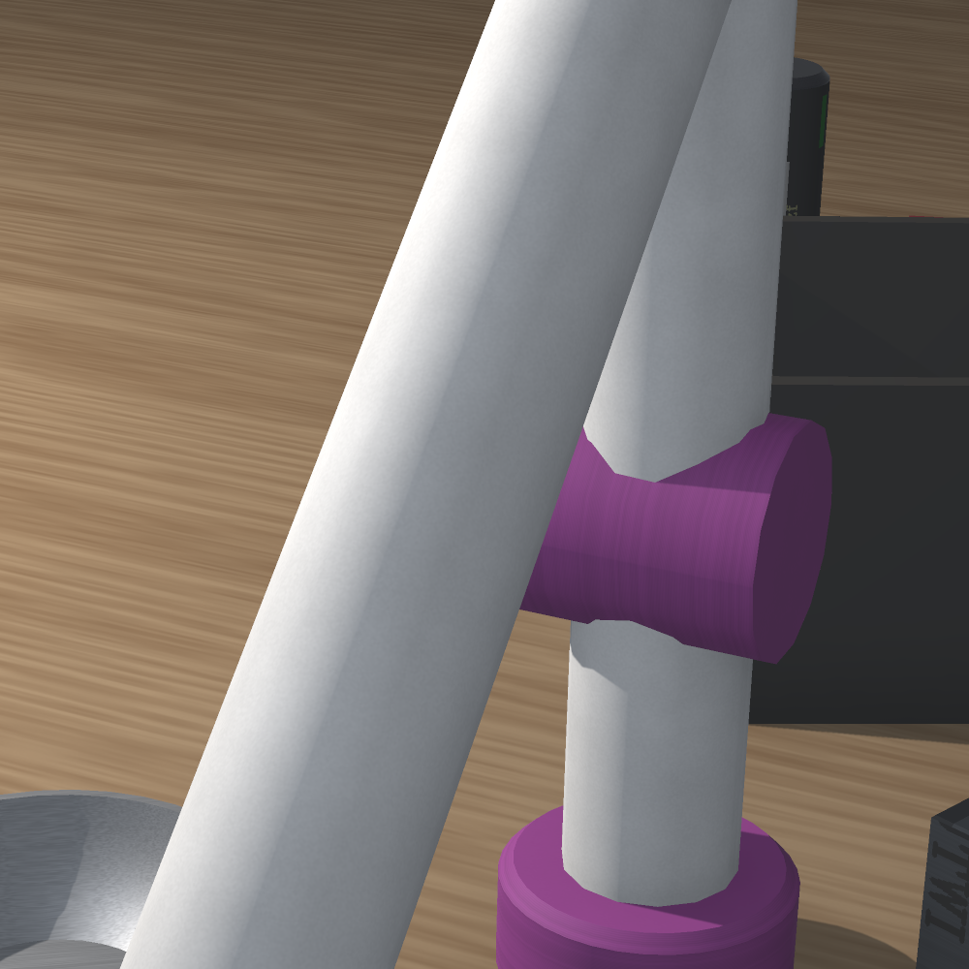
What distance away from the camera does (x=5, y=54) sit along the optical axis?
5.835 ft

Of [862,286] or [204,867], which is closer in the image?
[204,867]

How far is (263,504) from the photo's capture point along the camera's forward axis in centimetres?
99.4

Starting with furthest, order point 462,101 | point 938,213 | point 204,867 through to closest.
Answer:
1. point 938,213
2. point 462,101
3. point 204,867

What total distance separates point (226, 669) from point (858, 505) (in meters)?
0.225

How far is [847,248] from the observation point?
96.4cm

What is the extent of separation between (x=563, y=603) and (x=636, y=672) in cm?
2.5

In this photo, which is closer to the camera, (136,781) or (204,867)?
(204,867)

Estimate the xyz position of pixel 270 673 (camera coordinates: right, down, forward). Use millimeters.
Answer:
(-40, 36, 464)

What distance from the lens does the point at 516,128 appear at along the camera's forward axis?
50.1 centimetres

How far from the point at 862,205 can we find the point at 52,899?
0.874 metres

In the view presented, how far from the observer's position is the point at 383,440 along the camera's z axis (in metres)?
0.478

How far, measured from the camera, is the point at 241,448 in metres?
1.052

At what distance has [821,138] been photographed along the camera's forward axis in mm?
1214

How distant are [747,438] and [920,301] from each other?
15.29 inches

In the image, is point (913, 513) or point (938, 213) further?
point (938, 213)

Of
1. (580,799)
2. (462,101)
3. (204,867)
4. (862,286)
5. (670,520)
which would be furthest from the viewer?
(862,286)

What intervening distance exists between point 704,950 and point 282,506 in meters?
0.398

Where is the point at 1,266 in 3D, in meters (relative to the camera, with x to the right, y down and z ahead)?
(-0.253, -0.114, 1.290)

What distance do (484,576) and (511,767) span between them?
12.85 inches

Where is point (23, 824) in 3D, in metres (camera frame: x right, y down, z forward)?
(-0.130, 0.095, 0.693)

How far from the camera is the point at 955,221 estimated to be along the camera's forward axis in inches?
37.98

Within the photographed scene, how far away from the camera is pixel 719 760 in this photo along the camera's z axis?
63.9 centimetres
